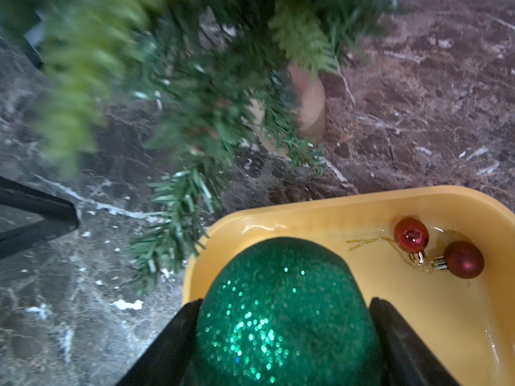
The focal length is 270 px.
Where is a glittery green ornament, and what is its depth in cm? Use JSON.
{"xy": [288, 323], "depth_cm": 6.6}
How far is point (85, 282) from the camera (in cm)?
28.4
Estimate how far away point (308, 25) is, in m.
0.094
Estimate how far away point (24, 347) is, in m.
0.271
